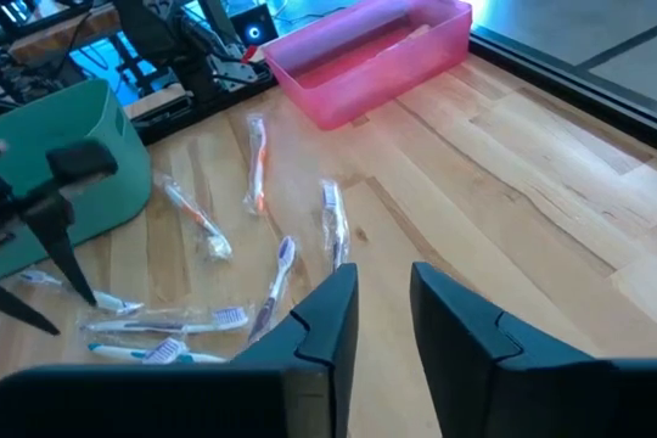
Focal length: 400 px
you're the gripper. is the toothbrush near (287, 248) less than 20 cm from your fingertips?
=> no
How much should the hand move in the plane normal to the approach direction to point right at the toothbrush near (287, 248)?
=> left 7.6 cm, down 11.0 cm
